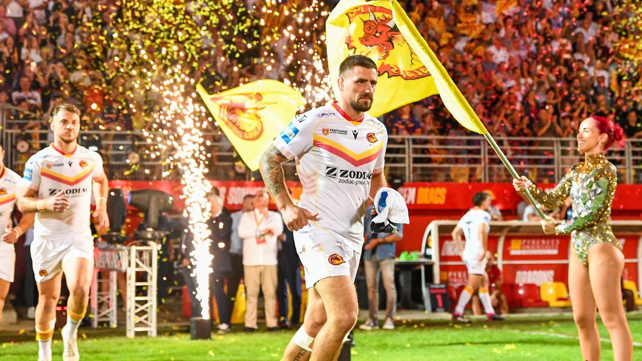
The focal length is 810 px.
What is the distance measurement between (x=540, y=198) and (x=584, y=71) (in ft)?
46.1

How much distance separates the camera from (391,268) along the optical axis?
1358cm

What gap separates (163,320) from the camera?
1498 cm

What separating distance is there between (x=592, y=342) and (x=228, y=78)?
1190 cm

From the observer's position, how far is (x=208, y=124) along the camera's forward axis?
16.8 metres

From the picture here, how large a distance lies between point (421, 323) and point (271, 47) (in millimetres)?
7284

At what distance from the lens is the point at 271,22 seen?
60.2 ft

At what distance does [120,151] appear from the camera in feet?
49.9

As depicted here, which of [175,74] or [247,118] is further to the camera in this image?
[175,74]

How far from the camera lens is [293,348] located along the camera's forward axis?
586cm

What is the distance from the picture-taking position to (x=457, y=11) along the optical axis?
798 inches

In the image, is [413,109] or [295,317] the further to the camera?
[413,109]

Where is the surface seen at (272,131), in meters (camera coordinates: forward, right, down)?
(10.08, -0.60, -0.61)

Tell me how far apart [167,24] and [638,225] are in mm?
11033

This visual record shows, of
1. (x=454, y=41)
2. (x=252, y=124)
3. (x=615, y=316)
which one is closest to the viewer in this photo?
(x=615, y=316)

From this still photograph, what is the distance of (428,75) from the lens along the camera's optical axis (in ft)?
24.7

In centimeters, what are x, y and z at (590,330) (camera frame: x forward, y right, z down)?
(669, 223, 124)

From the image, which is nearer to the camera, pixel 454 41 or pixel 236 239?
pixel 236 239

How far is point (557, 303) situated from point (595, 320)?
1051 cm

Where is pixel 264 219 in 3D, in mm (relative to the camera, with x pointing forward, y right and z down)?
(13539, -941, 658)

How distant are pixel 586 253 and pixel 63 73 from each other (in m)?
12.3

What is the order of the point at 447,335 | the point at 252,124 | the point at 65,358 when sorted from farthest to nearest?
the point at 447,335 > the point at 252,124 > the point at 65,358

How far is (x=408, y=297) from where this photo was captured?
53.1ft
